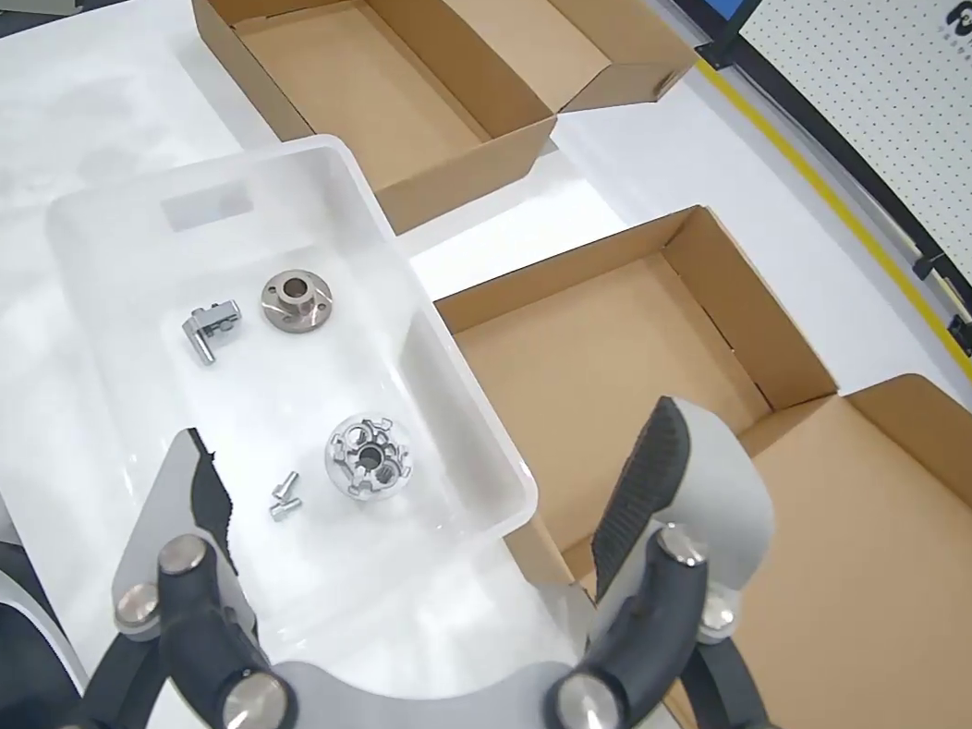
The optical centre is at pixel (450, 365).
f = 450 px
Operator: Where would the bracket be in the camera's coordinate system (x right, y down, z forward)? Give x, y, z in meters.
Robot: (-0.178, -0.041, 0.337)
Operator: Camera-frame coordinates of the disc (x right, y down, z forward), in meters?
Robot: (-0.049, 0.053, 0.302)
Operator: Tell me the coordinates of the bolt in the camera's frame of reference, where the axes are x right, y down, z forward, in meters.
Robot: (-0.111, 0.074, 0.317)
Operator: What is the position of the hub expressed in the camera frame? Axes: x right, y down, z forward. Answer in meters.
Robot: (-0.114, -0.061, 0.347)
